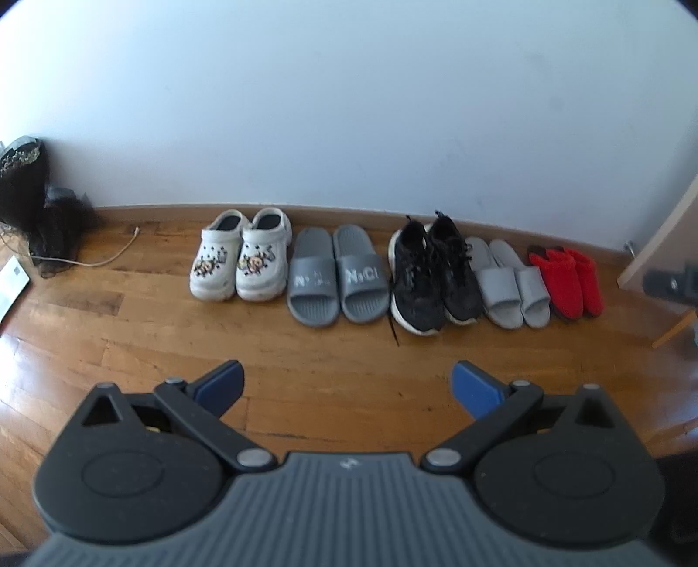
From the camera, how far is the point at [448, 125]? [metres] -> Around 0.576 metres.
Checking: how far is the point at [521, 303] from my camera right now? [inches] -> Around 24.8 inches.
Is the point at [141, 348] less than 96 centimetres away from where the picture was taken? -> Yep.
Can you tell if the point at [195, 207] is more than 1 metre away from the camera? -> Nope.
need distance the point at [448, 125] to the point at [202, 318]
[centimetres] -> Around 63.7 centimetres.
